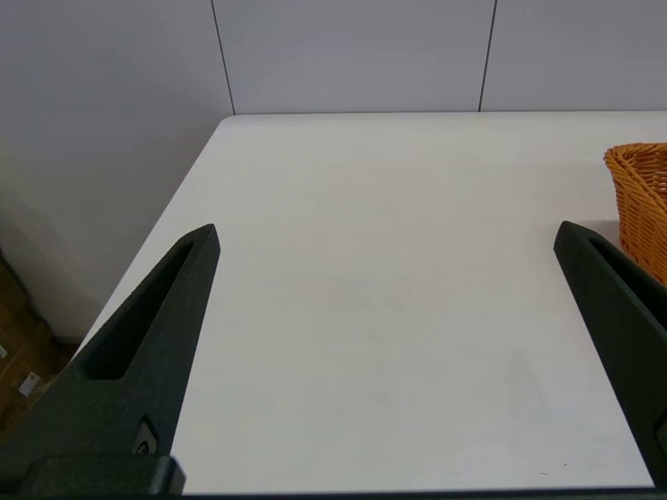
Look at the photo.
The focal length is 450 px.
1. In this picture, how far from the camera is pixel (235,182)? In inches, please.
21.8 in.
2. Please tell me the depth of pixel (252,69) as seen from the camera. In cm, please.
67.3 cm.
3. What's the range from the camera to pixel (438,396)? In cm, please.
32.0 cm.
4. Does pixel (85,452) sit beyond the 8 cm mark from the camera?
No.
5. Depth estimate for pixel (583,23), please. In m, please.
0.614 m.
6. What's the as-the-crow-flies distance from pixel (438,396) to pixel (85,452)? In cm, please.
29.0 cm.
